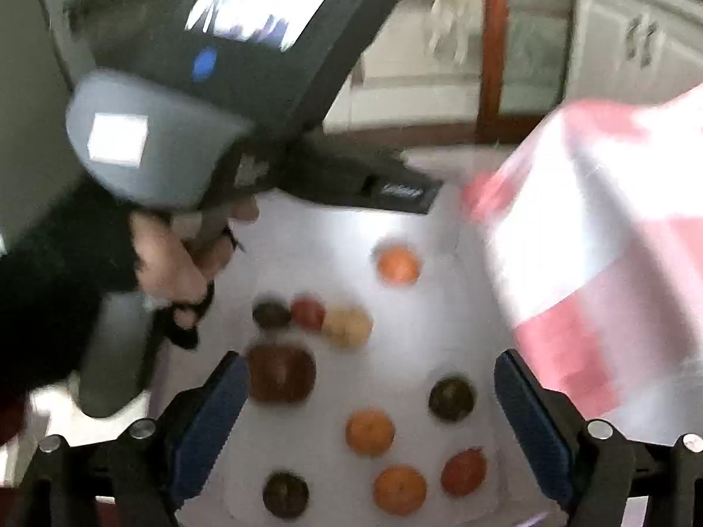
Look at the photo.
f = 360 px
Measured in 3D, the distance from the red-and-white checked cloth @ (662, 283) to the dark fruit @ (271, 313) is 34.9 centimetres.
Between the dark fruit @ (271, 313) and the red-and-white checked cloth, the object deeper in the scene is the dark fruit.
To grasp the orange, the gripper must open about 5.2 centimetres.
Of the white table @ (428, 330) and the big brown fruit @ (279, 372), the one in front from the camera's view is the big brown fruit.
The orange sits 40.4 centimetres from the camera.
